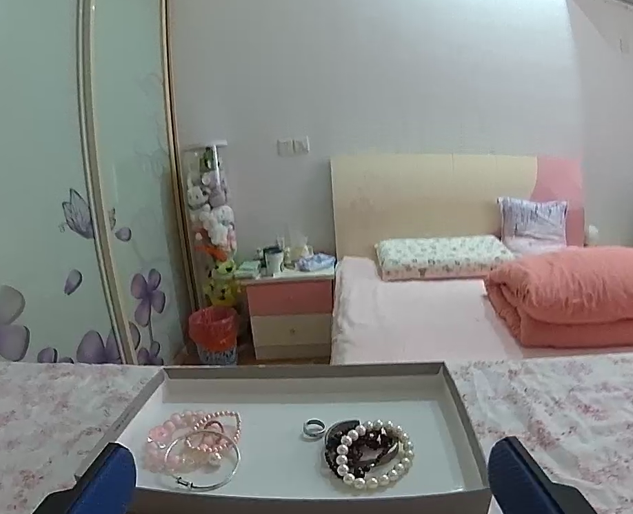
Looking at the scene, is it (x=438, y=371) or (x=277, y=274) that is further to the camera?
(x=277, y=274)

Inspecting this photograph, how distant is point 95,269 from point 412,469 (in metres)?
1.569

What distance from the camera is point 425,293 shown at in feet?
5.578

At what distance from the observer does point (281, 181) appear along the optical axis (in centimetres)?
235.7

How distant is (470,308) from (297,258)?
102.6cm

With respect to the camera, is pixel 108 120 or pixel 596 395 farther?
pixel 108 120

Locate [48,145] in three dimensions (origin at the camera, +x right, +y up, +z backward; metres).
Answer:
(-0.937, 0.431, -1.262)

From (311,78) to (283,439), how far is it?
220.6 centimetres

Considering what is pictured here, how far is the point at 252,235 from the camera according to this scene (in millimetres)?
2422

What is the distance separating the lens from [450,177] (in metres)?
2.218

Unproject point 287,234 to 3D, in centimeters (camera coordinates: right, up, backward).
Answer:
(-16.5, 12.8, -240.9)

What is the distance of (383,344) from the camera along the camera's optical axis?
4.232 feet

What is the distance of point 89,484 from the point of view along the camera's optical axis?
0.077 meters

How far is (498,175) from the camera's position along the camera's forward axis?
86.25 inches

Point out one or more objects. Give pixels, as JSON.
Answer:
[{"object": "silver bangle", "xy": [204, 459]}]

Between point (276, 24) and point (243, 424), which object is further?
point (276, 24)

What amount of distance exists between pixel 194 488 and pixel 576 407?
38.5cm

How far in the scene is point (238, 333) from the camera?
2.257 m
